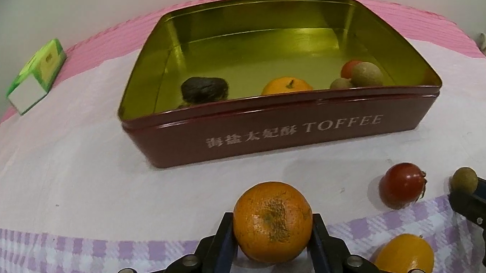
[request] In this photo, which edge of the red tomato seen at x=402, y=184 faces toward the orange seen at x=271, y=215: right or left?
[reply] left
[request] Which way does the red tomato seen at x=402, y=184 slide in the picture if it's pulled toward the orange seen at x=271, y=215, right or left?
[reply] left
